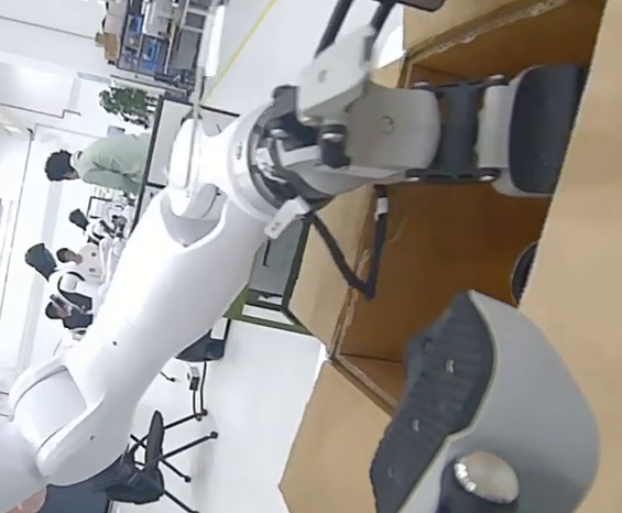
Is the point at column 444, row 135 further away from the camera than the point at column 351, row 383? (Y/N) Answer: N
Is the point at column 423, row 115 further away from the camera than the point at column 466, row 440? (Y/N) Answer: Y
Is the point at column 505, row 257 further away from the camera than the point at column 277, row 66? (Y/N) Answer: N
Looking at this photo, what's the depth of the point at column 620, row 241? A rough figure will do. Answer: 22 cm
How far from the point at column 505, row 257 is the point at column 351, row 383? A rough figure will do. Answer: 19 cm
